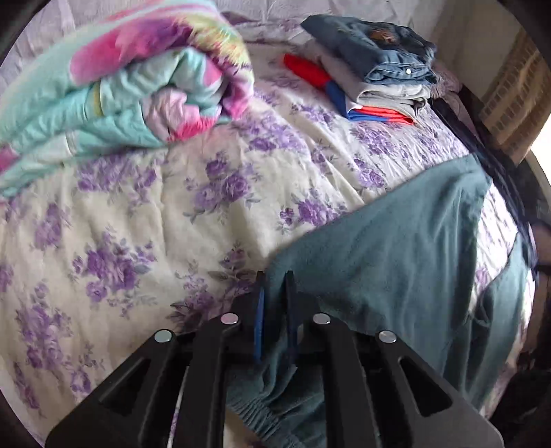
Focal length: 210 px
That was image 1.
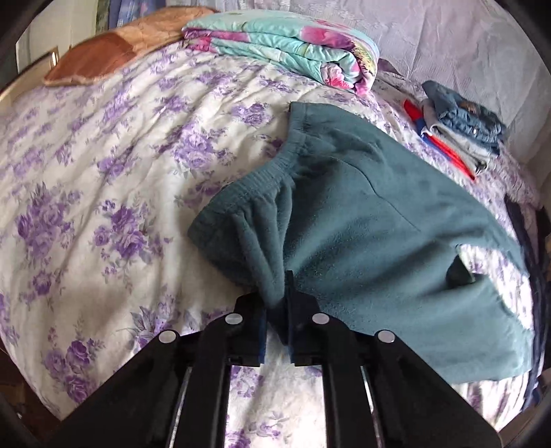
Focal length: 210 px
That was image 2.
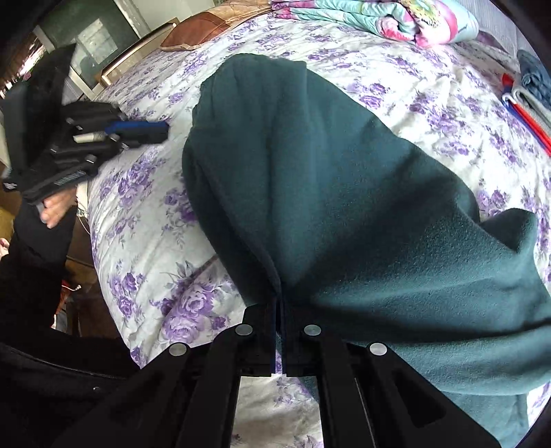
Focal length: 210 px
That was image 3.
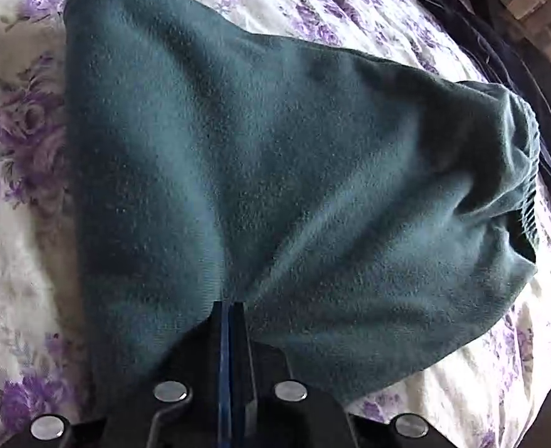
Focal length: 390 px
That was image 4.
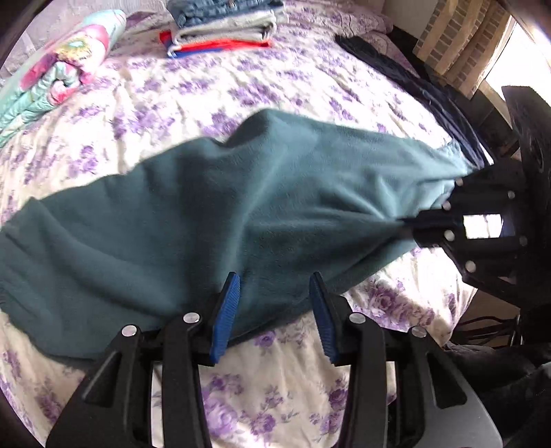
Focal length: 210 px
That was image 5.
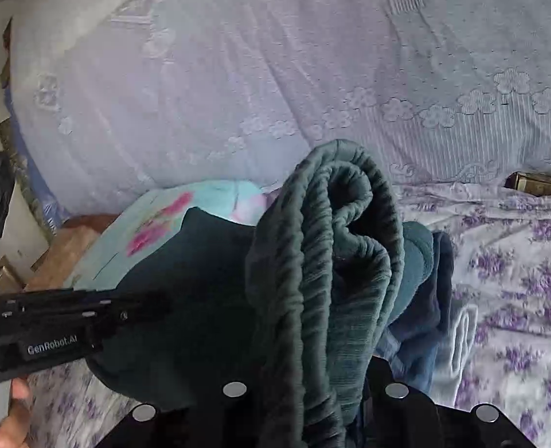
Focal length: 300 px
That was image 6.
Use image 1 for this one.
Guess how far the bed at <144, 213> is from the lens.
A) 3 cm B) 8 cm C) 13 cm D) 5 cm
C) 13 cm
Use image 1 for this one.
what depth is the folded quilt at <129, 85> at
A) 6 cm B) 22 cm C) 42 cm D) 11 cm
D) 11 cm
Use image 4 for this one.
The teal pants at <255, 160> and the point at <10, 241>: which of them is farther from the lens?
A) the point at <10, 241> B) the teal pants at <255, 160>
B) the teal pants at <255, 160>
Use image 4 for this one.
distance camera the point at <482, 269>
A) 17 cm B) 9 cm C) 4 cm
A) 17 cm
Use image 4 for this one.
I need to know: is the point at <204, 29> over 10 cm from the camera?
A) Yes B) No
A) Yes
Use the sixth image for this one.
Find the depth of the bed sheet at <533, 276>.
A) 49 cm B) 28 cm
B) 28 cm
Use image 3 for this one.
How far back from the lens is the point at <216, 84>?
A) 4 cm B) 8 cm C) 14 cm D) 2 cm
C) 14 cm
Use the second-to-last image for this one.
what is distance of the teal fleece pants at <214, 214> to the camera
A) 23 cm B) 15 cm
B) 15 cm
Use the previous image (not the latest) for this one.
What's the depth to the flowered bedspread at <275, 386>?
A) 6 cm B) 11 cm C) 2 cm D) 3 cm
B) 11 cm
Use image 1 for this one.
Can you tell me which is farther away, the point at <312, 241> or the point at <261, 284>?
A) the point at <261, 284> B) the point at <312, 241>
B) the point at <312, 241>
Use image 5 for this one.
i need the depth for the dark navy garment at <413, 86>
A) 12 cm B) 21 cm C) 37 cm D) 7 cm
C) 37 cm
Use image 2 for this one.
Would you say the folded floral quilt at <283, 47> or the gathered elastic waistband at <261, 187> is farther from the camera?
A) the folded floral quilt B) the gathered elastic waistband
A) the folded floral quilt
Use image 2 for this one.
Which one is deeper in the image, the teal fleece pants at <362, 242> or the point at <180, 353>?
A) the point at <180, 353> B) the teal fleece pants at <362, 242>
B) the teal fleece pants at <362, 242>
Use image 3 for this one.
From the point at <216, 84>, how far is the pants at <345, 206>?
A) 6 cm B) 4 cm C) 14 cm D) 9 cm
C) 14 cm
